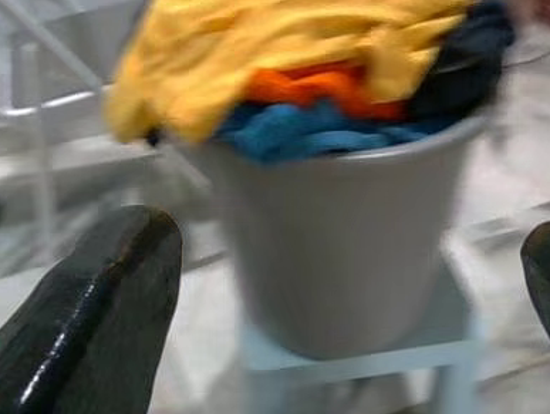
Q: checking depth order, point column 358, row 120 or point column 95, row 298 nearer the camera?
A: point column 95, row 298
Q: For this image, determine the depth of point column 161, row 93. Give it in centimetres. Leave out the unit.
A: 45.7
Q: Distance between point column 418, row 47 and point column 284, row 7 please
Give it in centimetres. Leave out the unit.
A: 12.8
